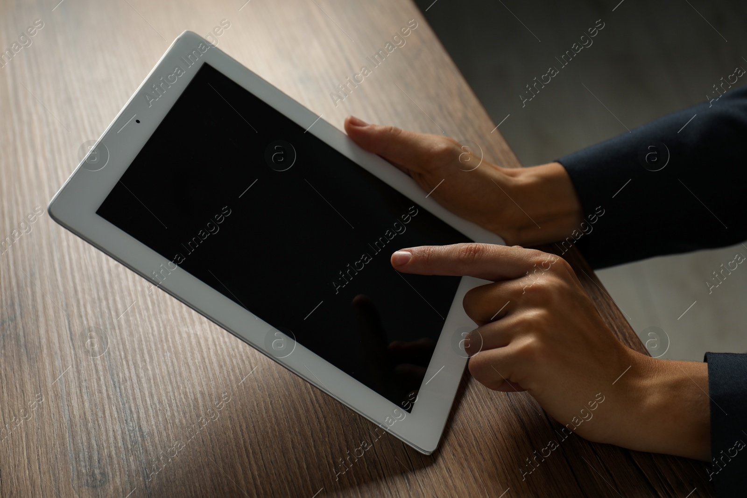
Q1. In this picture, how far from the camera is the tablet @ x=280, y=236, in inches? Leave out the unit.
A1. 13.6

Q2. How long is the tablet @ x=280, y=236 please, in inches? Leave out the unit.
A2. 9.2

